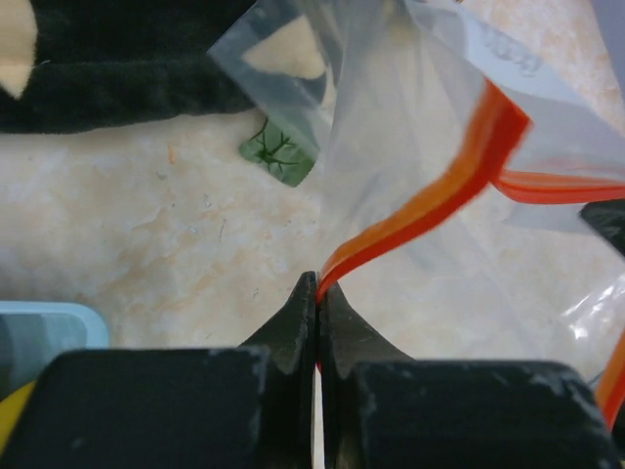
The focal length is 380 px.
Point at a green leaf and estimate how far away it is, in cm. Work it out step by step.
Pixel: (278, 150)
Endpoints: (254, 136), (303, 179)
Size in pixels = √((303 - 254)² + (179 - 136)²) = 65 px
Real size ≈ 5.4 cm
Distance from the camera = focal length × real size / size in pixels = 380 × 5.4 / 65 = 31.6 cm
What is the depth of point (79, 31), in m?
0.190
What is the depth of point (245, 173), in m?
0.311
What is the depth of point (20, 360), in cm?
23.6
